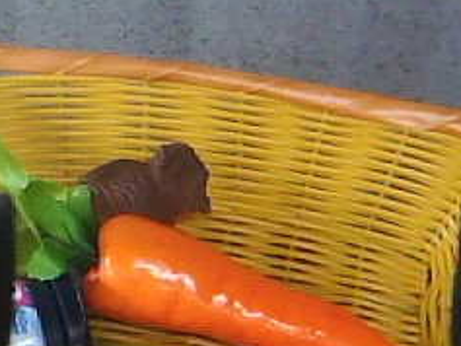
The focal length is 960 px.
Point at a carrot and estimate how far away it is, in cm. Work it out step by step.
Position in the image: (158, 278)
Edge pixels: (97, 259), (389, 342)
Size in pixels = √((389 − 97)² + (342 − 259)²) = 304 px
Real size ≈ 12.1 cm
Depth = focal length × real size ÷ size in pixels = 960 × 12.1 ÷ 304 = 38.2 cm
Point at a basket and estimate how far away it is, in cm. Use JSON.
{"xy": [341, 187], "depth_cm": 45.3}
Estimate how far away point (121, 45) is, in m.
0.580
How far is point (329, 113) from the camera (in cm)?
44.8
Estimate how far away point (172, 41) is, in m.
0.587
